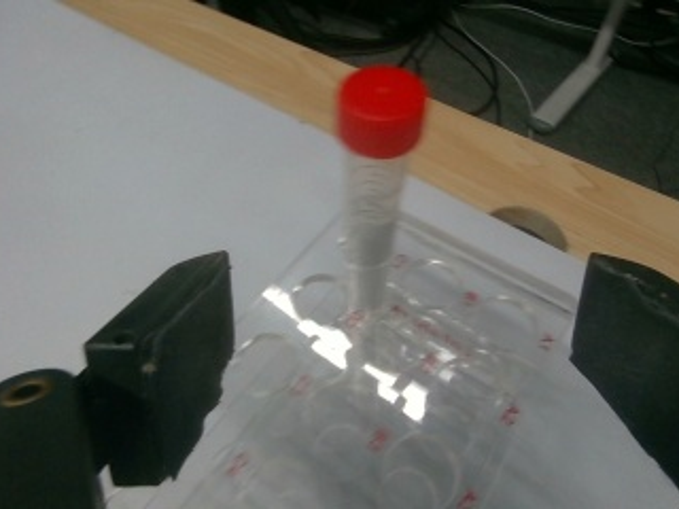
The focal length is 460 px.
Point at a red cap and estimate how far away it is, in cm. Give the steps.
Location: (382, 90)
Edges: (378, 158), (385, 67)
Size in the image = sqrt((385 - 378)**2 + (158 - 67)**2) = 91 px
True size ~ 2.1 cm
Distance from the camera = focal length * true size / size in the image = 460 * 2.1 / 91 = 10.6 cm
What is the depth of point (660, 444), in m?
0.07
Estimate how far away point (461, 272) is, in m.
0.23
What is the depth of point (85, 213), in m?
0.25
